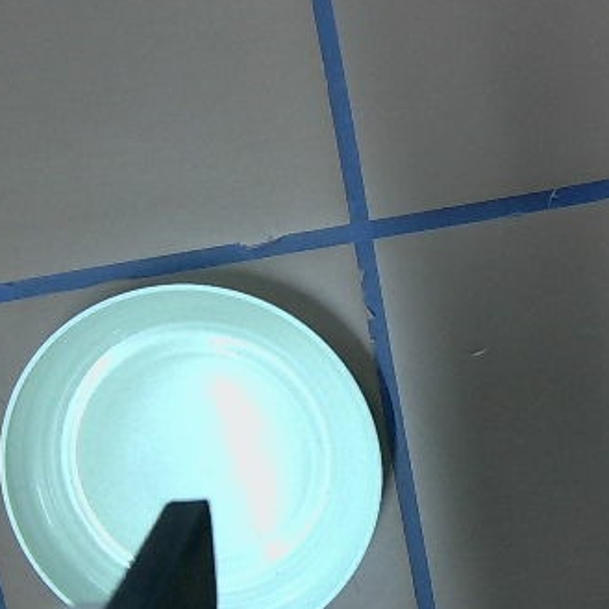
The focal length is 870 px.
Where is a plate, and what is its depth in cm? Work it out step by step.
Location: (174, 391)
Opposite edges: (12, 398), (374, 524)
Size in the image = sqrt((374 - 12)**2 + (524 - 398)**2) = 383 px
Actual size ~ 19.7 cm
Depth = focal length * actual size / size in the image = 870 * 19.7 / 383 = 44.7 cm
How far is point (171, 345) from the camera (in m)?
0.45
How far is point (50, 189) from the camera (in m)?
0.45
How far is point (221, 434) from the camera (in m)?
0.46
